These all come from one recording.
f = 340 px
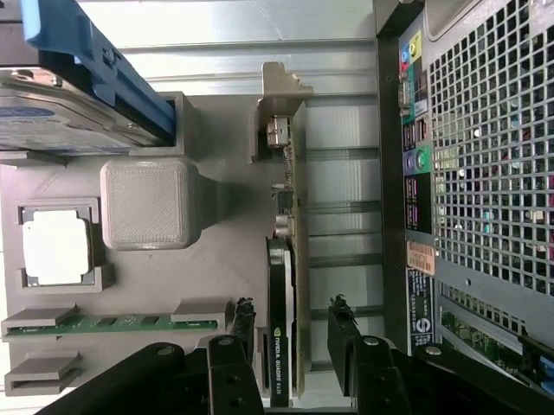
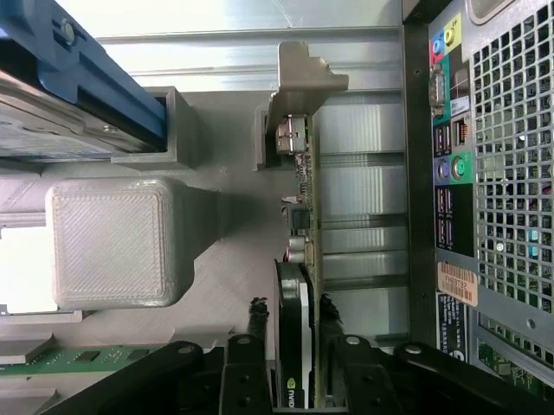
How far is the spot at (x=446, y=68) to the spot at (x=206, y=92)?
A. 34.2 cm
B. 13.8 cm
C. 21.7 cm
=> B
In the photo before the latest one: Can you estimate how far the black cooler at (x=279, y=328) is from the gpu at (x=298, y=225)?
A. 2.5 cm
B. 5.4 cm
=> B
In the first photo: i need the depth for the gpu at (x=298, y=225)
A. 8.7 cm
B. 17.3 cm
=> B
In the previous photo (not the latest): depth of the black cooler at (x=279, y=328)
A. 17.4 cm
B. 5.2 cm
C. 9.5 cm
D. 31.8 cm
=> A
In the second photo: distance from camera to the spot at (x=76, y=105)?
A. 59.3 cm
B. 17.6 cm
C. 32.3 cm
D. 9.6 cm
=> D
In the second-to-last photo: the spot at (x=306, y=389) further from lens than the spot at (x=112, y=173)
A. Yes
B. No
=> A
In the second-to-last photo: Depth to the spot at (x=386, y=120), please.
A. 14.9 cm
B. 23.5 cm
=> B
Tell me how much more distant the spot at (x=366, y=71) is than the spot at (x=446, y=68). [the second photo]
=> 3.3 cm
